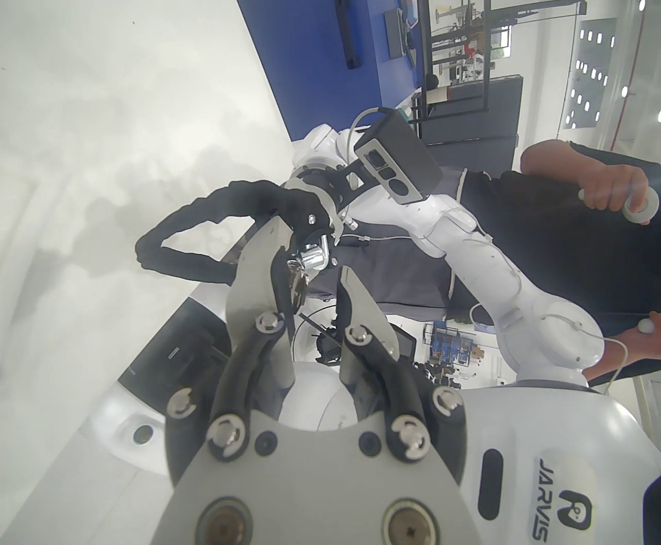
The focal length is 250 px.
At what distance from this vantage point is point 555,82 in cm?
426.7

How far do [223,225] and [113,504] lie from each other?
4.113ft

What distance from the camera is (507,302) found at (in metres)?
0.42

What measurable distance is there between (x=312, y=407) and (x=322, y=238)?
0.38 meters

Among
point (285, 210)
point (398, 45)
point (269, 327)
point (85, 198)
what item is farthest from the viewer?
point (398, 45)

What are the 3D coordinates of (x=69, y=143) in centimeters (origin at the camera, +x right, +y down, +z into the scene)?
(-28.9, -14.8, 26.0)

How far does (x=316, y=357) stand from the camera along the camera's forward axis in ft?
6.76

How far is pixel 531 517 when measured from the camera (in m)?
0.20

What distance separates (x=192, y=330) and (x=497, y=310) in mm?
874

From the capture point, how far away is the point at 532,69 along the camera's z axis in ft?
14.03

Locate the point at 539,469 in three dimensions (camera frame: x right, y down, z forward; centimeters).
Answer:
(22.3, 20.1, 22.7)

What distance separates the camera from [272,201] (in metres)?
0.18

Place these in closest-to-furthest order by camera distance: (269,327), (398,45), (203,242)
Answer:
(269,327)
(203,242)
(398,45)

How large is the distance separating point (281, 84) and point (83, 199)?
0.62m

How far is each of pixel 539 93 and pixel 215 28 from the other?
684.6 cm

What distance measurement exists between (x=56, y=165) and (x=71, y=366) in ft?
0.78

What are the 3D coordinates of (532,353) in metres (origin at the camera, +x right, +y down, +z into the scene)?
(0.334, 0.128, 0.372)

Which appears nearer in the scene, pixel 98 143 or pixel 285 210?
pixel 285 210

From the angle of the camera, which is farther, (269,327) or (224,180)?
(224,180)

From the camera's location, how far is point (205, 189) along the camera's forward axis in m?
0.42

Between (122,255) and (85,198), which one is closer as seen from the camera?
(85,198)

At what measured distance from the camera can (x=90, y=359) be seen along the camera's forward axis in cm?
29.7

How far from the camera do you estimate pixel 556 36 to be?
3799mm
